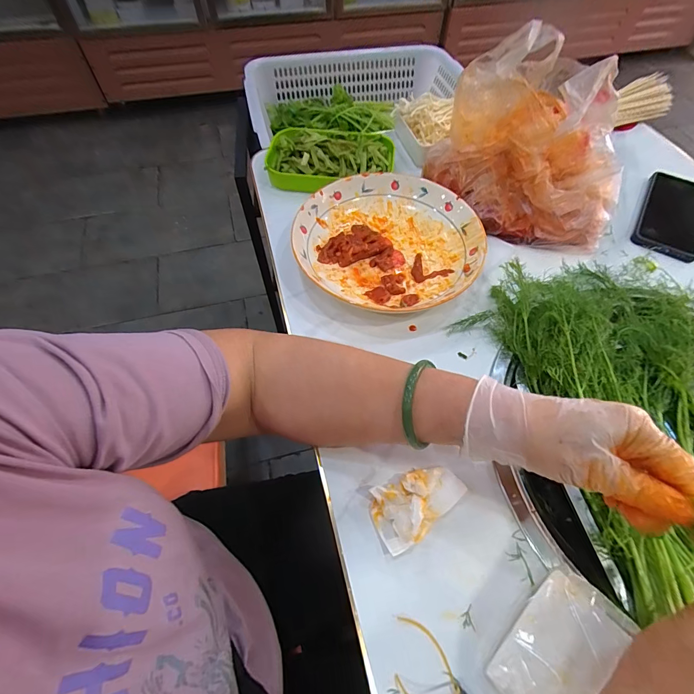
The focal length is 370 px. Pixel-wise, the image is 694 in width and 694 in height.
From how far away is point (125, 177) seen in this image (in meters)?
1.442

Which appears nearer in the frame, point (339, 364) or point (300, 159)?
point (339, 364)

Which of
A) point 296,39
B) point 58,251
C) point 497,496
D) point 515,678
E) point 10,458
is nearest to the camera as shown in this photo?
point 10,458

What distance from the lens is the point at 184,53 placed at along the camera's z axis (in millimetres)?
1424

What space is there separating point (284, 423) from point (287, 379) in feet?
0.137

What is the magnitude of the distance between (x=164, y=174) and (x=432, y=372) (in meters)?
1.615

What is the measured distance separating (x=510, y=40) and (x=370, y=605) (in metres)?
0.544

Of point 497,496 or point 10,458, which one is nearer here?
point 10,458

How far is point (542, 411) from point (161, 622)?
0.270m

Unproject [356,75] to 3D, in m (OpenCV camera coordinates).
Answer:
(0.021, -0.614, 0.830)

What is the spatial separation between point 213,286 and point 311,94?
66.9 centimetres

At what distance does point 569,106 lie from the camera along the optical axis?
413mm

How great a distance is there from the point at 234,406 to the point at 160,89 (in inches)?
69.77

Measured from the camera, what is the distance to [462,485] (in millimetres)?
325

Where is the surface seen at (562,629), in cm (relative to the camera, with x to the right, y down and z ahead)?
(15.5, 20.3, 26.5)

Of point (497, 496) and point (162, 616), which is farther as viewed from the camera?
point (497, 496)

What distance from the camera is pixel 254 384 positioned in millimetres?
317

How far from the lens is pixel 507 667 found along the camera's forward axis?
26.1cm

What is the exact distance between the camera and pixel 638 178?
551mm

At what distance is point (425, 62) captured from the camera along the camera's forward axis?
82.6 centimetres

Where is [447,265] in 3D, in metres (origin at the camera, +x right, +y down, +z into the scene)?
(0.123, -0.100, 0.453)

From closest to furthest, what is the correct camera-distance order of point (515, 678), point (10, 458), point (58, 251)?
1. point (10, 458)
2. point (515, 678)
3. point (58, 251)

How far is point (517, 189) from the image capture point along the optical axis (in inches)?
19.32
